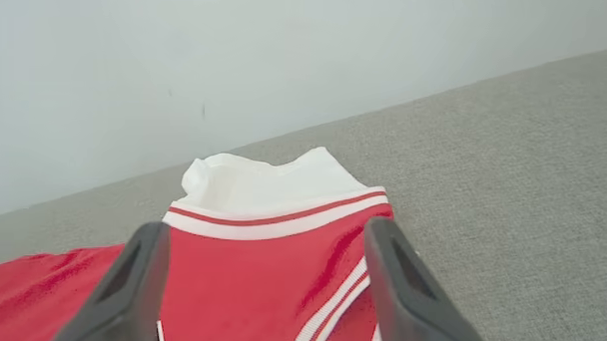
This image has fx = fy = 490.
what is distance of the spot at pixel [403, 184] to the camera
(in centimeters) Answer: ~33.7 centimeters
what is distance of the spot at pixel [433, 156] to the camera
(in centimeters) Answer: ~36.0 centimeters
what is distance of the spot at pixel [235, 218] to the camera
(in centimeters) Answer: ~32.1 centimeters
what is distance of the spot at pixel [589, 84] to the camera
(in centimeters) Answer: ~40.6 centimeters
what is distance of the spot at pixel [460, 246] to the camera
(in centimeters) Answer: ~27.0 centimeters
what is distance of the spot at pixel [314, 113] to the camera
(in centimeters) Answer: ~64.4 centimeters
